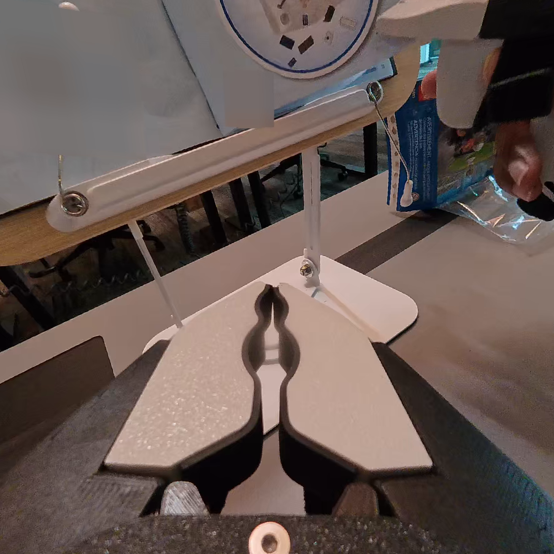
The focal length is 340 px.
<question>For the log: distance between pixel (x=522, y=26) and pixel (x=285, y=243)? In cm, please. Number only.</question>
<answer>32.3</answer>
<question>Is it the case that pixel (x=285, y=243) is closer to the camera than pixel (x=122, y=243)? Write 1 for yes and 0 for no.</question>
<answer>1</answer>
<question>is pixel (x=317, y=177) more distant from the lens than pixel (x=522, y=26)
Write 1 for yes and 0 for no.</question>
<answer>1</answer>
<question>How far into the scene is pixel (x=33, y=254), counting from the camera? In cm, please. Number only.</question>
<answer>17.2</answer>
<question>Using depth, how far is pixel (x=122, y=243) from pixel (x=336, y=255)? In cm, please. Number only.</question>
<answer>235.5</answer>
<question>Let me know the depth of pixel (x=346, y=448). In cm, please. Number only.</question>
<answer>6.4</answer>
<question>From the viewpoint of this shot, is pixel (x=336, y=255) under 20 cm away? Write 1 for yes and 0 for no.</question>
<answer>0</answer>
